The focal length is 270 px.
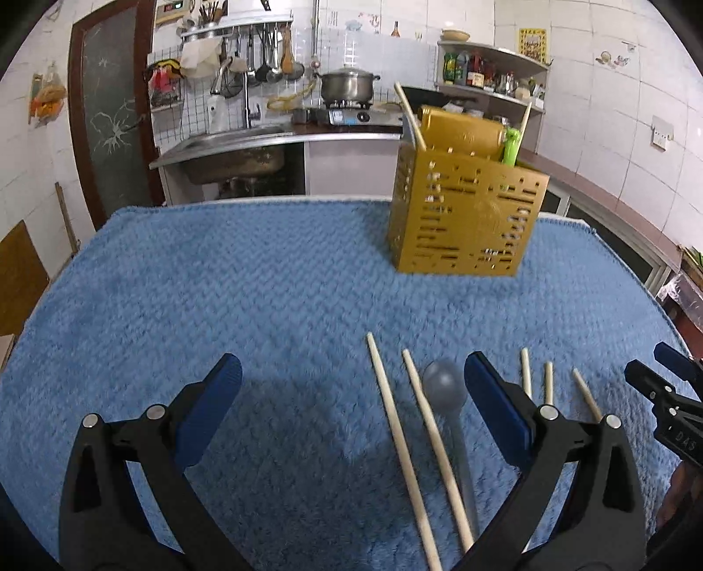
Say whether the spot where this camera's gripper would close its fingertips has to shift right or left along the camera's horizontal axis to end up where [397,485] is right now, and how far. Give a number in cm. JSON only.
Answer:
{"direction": "right", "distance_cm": 2.8}

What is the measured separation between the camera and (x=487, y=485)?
0.118m

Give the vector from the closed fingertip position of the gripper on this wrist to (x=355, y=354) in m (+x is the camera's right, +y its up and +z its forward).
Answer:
(0.004, -0.021, 0.069)

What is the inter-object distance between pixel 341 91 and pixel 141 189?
131.4 cm

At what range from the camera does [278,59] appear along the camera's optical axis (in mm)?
1019

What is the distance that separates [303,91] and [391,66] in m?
0.584

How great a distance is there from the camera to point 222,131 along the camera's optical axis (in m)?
1.166

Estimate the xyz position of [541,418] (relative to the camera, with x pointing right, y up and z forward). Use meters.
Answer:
(0.056, -0.041, 0.057)

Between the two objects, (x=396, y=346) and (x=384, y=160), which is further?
(x=384, y=160)

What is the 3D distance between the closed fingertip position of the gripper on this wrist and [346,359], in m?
0.069

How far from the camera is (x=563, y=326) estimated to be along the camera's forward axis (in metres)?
0.224

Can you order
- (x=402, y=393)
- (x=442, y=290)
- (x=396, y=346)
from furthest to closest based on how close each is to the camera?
1. (x=442, y=290)
2. (x=396, y=346)
3. (x=402, y=393)

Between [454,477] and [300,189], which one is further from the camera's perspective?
[300,189]

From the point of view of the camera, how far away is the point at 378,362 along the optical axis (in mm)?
190

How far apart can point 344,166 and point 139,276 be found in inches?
38.96

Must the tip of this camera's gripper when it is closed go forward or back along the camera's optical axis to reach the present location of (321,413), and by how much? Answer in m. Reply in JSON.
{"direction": "forward", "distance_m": 0.030}

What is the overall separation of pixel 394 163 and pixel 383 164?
0.194 feet

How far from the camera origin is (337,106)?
104.8 centimetres

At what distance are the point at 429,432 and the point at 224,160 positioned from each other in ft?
3.642

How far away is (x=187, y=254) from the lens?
289 millimetres

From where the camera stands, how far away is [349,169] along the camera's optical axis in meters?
1.110

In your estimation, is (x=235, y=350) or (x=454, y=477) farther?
(x=235, y=350)

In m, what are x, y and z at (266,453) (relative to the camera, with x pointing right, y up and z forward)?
(-0.052, -0.106, 0.136)

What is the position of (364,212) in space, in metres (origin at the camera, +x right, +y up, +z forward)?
(0.020, 0.098, 0.385)

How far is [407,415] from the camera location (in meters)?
0.161

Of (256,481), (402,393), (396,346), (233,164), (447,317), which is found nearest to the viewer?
(256,481)

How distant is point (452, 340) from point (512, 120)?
198.3cm
